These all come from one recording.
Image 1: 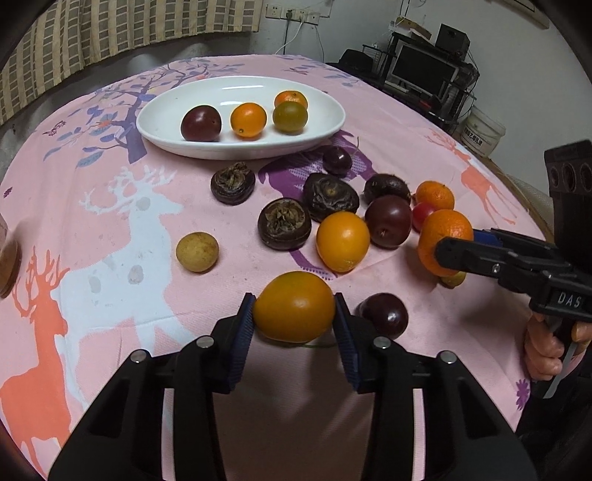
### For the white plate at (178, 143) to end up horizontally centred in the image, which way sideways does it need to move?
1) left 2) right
2) right

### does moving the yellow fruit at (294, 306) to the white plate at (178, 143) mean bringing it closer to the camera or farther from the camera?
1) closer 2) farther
2) farther

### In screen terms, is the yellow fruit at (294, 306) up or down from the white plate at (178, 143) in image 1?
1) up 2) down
2) down

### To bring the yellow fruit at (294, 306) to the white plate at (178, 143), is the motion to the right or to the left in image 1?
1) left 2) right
1) left

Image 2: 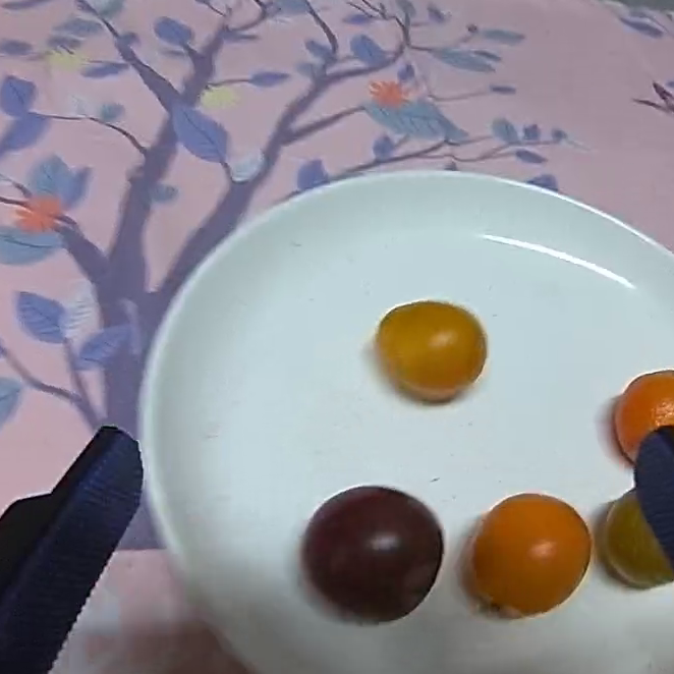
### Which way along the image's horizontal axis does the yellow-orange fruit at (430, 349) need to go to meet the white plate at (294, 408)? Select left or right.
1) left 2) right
1) left

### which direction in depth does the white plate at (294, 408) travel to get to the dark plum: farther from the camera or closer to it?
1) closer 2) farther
1) closer

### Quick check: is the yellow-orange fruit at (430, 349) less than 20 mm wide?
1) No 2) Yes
1) No

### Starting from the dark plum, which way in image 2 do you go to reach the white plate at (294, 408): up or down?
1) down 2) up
2) up

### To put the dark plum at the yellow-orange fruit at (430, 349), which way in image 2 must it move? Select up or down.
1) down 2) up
2) up

